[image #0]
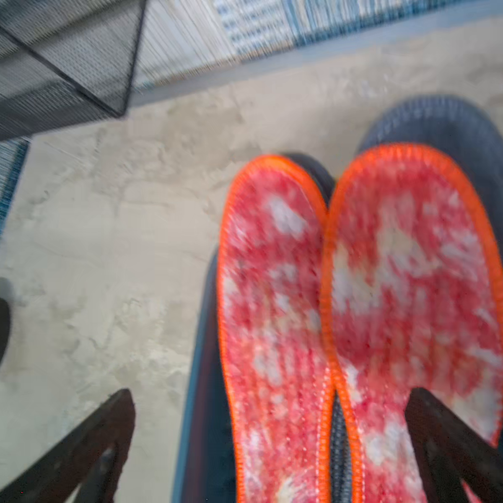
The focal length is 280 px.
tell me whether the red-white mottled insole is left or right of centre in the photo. right
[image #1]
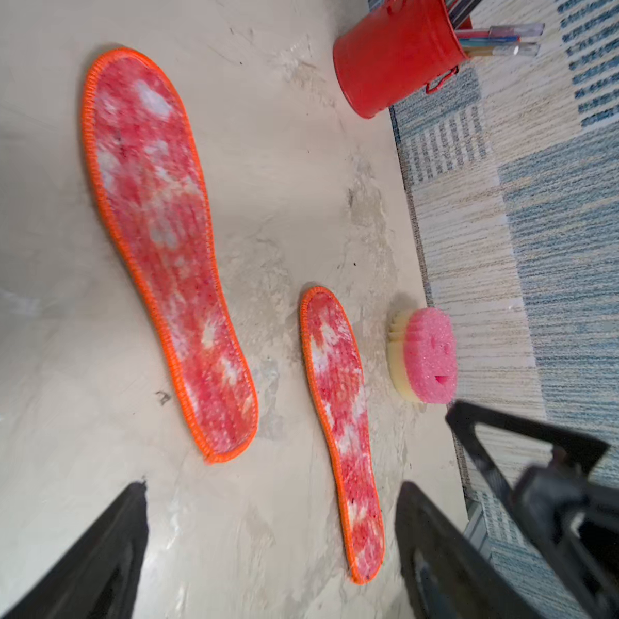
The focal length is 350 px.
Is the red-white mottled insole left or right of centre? left
